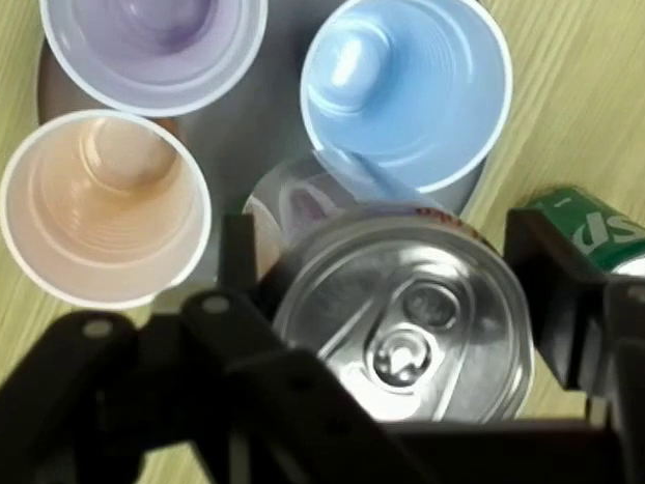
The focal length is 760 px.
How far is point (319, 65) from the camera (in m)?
0.436
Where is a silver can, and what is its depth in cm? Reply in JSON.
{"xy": [396, 292], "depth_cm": 14.7}
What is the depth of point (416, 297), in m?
0.147
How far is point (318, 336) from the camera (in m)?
0.147
